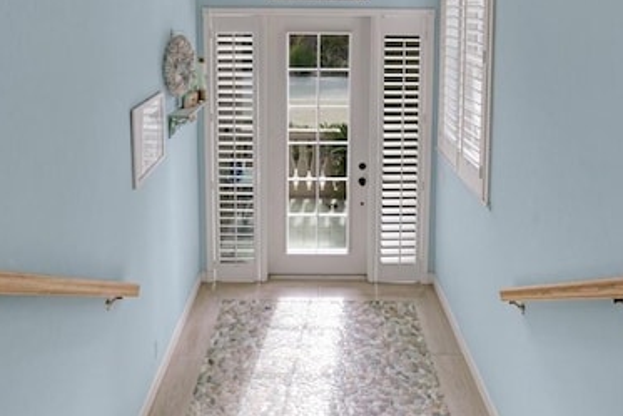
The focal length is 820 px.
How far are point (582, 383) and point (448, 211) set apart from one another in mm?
3225

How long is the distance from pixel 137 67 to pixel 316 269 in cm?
324

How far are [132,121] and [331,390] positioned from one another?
208 cm

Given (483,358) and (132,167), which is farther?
(483,358)

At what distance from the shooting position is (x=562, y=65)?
320cm

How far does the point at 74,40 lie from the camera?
10.1 ft

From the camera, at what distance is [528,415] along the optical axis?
12.4 ft

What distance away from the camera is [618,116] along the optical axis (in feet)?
8.48

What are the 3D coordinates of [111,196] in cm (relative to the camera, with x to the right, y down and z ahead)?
(-89, -5, 364)

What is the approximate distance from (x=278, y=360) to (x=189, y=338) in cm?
72

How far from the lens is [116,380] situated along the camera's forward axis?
12.6ft

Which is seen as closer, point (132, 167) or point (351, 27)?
point (132, 167)

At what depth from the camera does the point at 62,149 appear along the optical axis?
9.59ft

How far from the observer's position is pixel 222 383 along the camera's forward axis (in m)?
5.14

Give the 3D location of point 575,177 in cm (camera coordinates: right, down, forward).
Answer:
(98, -11, 304)

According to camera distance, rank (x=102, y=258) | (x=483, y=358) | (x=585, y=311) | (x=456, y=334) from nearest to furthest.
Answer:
(x=585, y=311) < (x=102, y=258) < (x=483, y=358) < (x=456, y=334)

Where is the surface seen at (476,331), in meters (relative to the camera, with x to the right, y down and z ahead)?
(1.02, 0.76, 5.09)

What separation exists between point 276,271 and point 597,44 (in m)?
4.59

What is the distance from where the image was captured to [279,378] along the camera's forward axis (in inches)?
205

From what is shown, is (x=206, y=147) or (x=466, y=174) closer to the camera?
(x=466, y=174)

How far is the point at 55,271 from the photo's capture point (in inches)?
113

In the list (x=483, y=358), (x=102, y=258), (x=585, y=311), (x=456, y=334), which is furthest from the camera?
(x=456, y=334)

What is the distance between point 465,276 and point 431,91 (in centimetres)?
171
